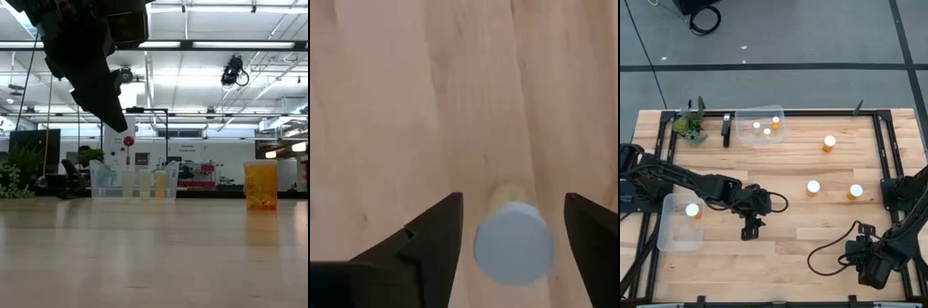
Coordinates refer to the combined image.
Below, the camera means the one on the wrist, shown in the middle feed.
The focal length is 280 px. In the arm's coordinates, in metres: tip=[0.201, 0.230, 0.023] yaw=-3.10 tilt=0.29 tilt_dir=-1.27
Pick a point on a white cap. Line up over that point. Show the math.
White cap: pixel (513, 242)
Spot straight below the gripper: (518, 203)
Gap right in the picture ≈ -0.002 m
Gap up in the picture ≈ -0.009 m
Picture right, in the arm's axes = (cos(yaw), sin(yaw)) = (cos(-3.10), sin(-3.10)) = (-0.999, -0.042)
Picture up, in the arm's axes = (-sin(yaw), cos(yaw)) = (0.042, -0.999)
Move = gap right × picture right + gap up × picture up = -0.002 × (-0.999, -0.042) + (-0.009) × (0.042, -0.999) = (0.002, 0.009) m
Target = tip + move = (0.201, 0.230) + (0.002, 0.009) = (0.203, 0.239) m
Distance to move = √(0.002² + 0.009²) = 0.009 m
Already lined up (within 0.02 m)? 0.009 < 0.02, so yes
